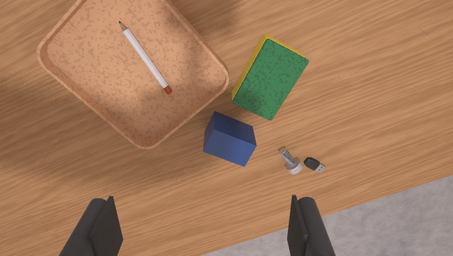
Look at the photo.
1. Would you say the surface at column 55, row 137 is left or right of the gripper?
left
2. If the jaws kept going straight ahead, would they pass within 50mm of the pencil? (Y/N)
N
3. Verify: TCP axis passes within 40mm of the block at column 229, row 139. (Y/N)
N
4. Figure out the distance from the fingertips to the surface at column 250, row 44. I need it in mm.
285
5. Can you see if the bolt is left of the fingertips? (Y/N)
N
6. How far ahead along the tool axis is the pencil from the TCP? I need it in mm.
269
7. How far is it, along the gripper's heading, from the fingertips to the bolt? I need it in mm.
269
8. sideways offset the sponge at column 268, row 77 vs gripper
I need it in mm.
56 right
